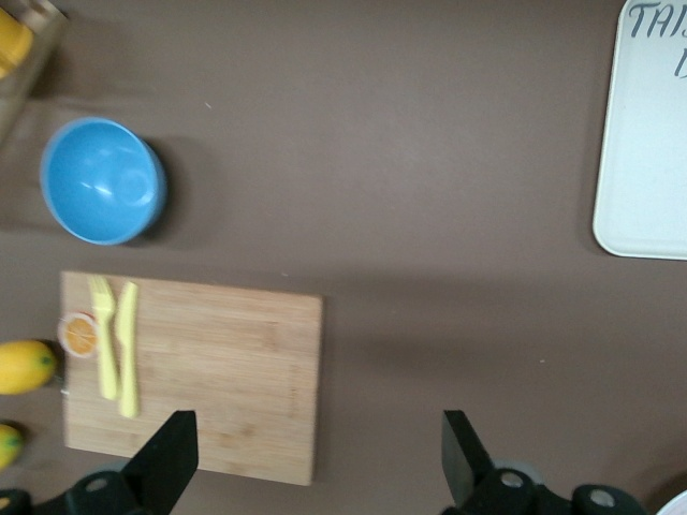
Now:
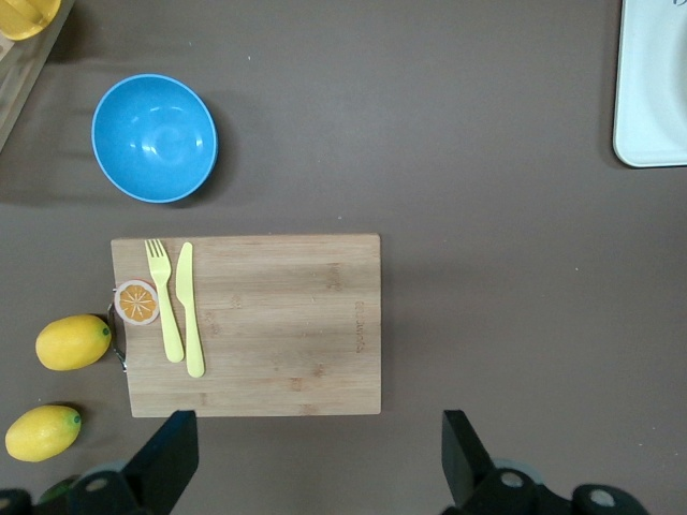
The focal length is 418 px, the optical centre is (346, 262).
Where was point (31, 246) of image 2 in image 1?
out of view
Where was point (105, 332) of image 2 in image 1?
[46, 361]
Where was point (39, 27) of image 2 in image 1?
[3, 70]
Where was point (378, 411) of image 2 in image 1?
[306, 483]
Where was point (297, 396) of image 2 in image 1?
[225, 452]
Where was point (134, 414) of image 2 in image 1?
[69, 444]
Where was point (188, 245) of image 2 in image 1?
[131, 285]
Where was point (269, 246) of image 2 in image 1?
[209, 296]
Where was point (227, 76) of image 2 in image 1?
[185, 122]
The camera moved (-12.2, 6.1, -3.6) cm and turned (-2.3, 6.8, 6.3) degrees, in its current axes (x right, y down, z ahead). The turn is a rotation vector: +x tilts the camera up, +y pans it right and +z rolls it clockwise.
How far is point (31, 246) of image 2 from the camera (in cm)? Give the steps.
Same point in image 1: out of view, so can't triangulate
Depth by eye ≈ 52.1 cm
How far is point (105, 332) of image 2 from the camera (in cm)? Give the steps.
Same point in image 1: (46, 361)
Lens distortion: small
With the camera's turn undone = (46, 361) rotated by (2.3, -6.8, -6.3) degrees = (-19, 390)
Disparity in x = -19 - 105 = -124 px
Pixels from centre = -19 - 346 = -365 px
Depth = (focal length * move right - pixels from centre * move ahead) / disparity = (418 * (-12.2) - (-365) * (-3.6)) / (-124) = (-5099.6 - 1314) / (-124) = -6413.6 / (-124) = 51.7 cm
